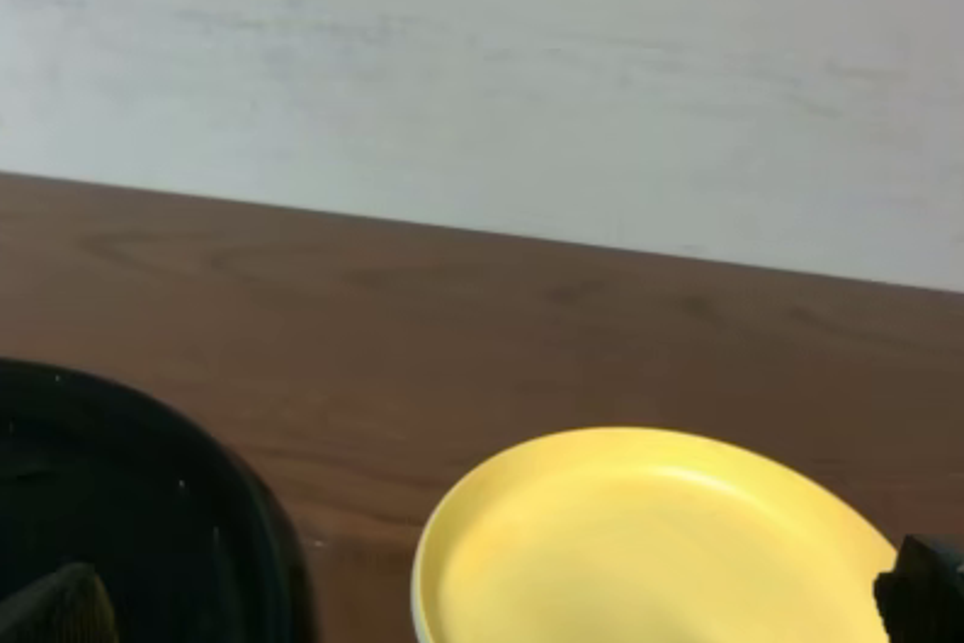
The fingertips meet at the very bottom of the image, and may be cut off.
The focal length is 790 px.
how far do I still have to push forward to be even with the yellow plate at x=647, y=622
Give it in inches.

6.0 in.

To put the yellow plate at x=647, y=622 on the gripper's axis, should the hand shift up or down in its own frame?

Down.

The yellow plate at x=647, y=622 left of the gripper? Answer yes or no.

No.

